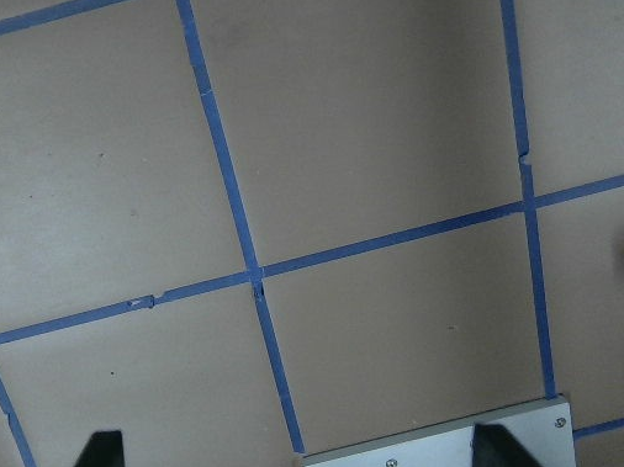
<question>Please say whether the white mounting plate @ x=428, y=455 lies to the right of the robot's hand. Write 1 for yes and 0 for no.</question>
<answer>1</answer>
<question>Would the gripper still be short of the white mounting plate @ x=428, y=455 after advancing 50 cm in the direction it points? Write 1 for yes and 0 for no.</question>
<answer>0</answer>
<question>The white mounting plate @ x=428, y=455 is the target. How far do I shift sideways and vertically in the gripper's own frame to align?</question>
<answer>right 15.2 cm and down 19.0 cm</answer>
